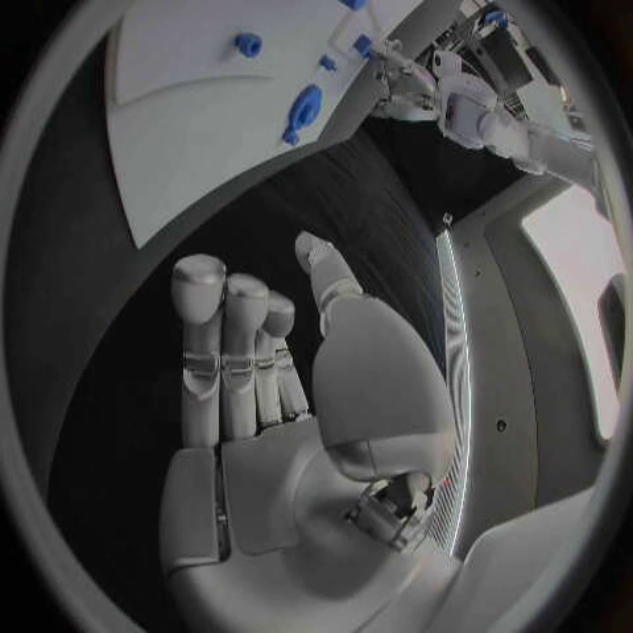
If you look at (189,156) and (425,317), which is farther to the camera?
(425,317)

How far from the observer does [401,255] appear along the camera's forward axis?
1.54 m

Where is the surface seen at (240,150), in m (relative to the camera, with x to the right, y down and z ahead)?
(-0.086, -0.161, 0.171)

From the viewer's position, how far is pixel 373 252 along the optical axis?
124.3 centimetres

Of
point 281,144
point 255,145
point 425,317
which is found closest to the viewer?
point 255,145

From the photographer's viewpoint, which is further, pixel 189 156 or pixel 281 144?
pixel 281 144

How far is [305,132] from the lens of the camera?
27.5 cm

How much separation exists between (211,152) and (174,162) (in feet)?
0.14

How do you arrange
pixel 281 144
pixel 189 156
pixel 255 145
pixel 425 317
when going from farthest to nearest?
1. pixel 425 317
2. pixel 281 144
3. pixel 255 145
4. pixel 189 156

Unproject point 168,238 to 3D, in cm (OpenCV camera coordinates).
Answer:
(-18.2, -8.0, 17.5)

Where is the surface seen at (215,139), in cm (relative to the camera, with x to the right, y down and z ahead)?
(-9.2, -13.6, 12.4)

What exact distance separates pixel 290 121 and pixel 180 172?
0.17m

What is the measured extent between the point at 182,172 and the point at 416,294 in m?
1.83

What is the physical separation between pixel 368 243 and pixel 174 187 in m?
1.27

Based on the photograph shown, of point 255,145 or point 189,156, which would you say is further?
point 255,145

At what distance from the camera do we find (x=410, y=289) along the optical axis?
4.916 feet

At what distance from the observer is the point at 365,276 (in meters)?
1.10

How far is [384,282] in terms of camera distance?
4.016 feet

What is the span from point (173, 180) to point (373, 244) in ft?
4.40

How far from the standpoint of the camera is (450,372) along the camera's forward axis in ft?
5.36

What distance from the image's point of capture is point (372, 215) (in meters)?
1.39

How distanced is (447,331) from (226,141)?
262.4cm

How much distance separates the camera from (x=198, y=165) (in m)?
0.13
